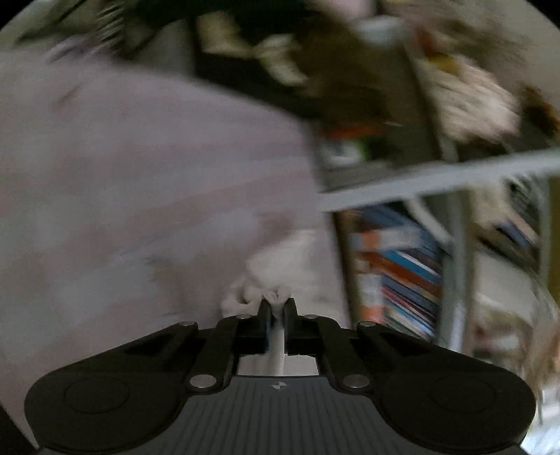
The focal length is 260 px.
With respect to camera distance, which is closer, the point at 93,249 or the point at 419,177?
the point at 93,249

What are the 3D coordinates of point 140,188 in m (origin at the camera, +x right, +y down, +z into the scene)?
(-0.110, -0.041, 0.183)

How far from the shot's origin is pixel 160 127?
204 millimetres

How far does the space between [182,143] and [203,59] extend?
13.7 cm

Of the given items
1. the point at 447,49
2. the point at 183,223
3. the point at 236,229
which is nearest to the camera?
the point at 183,223

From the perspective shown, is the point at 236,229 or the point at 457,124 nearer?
the point at 236,229

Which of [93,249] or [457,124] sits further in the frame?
[457,124]

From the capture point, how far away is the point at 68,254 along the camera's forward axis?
4.96 inches

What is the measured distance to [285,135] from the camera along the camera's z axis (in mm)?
435

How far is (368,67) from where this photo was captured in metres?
0.348

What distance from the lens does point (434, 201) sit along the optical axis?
599 millimetres

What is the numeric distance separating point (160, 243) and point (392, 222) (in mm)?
545

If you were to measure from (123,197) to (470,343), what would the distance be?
2.485ft

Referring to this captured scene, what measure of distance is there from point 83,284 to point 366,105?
18.89 inches

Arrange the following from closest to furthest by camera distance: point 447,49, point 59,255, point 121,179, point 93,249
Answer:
point 59,255 → point 93,249 → point 121,179 → point 447,49

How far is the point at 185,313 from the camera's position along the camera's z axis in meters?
0.208

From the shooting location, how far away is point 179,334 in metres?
0.082

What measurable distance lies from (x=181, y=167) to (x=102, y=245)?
4.20 inches

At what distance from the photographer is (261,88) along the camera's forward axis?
335 mm

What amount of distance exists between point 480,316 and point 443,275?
19.0 cm

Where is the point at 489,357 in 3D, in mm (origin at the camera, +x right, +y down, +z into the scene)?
(572, 319, 493)

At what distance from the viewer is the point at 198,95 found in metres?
0.252

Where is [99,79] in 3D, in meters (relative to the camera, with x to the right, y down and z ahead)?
(-0.146, -0.131, 0.144)
